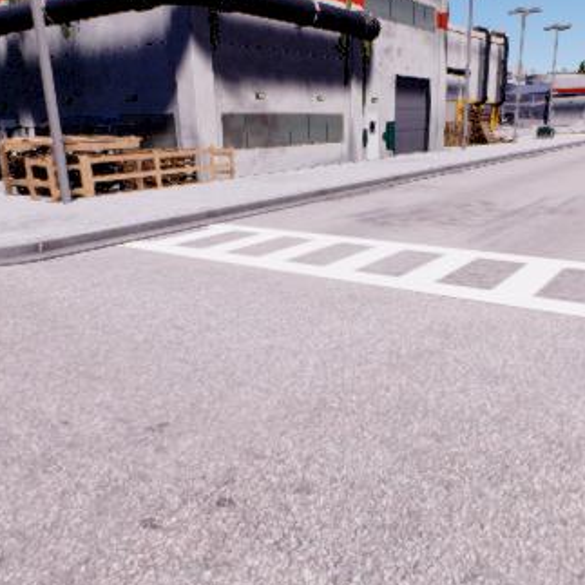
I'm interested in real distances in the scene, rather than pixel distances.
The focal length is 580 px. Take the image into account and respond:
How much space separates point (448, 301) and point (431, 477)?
4.00 metres

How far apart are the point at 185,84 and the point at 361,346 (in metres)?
18.3

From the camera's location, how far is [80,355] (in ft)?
20.3

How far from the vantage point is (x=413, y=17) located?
113ft

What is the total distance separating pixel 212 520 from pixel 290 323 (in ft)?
11.7

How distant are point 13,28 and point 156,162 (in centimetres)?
1194

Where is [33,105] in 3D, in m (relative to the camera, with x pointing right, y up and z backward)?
(-12.07, 8.72, -28.24)

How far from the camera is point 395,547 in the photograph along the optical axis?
3.18m

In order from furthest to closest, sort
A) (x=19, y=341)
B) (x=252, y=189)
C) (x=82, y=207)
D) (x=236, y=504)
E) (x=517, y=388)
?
(x=252, y=189)
(x=82, y=207)
(x=19, y=341)
(x=517, y=388)
(x=236, y=504)

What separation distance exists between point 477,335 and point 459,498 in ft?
9.77

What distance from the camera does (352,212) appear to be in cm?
1503

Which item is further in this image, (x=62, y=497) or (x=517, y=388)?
(x=517, y=388)

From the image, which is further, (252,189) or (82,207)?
(252,189)

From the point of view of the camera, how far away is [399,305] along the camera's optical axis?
7.42 m

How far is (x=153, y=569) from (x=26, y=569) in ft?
2.28

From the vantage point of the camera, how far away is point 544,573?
2934 mm

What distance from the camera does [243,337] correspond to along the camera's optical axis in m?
6.50

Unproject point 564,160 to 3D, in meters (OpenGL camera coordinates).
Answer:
(14.76, 7.12, -30.71)

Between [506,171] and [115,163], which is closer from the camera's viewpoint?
[115,163]

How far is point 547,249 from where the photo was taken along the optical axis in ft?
33.6

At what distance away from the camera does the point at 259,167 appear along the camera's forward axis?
82.9 feet

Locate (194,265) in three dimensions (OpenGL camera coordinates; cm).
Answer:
(-163, 45, -994)

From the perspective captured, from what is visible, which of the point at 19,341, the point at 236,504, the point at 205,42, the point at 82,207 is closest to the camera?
the point at 236,504
